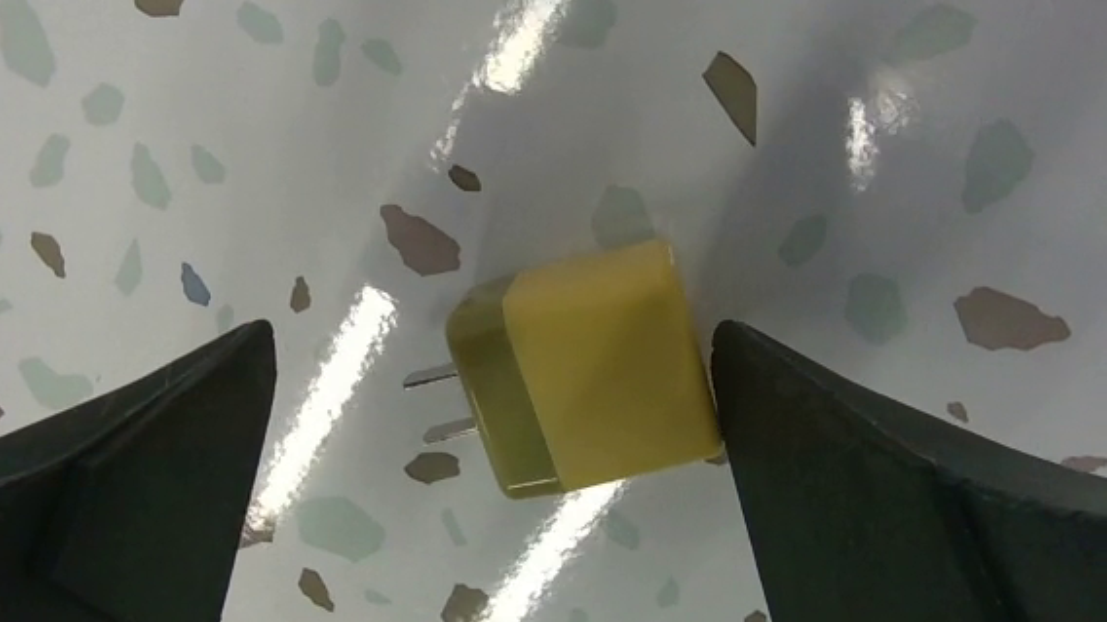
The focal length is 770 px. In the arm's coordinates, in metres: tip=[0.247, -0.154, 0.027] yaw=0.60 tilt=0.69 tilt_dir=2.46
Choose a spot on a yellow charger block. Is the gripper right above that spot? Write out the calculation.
Yellow charger block: at (575, 355)
Going straight down, the gripper lands at: (491, 341)
Offset right in the picture ≈ 0.017 m
Offset up in the picture ≈ 0.002 m
Picture right, in the arm's axes = (cos(yaw), sin(yaw)) = (cos(0.60), sin(0.60)) = (0.825, 0.565)
Picture up, in the arm's axes = (-sin(yaw), cos(yaw)) = (-0.565, 0.825)
Move = offset right * picture right + offset up * picture up = 0.017 * (0.825, 0.565) + 0.002 * (-0.565, 0.825) = (0.013, 0.011) m
New position = tip + move = (0.247, -0.154) + (0.013, 0.011) = (0.260, -0.143) m
Length of the move = sqrt(0.013^2 + 0.011^2) = 0.017 m
Lined up (within 0.02 m)? 0.017 < 0.02, so yes
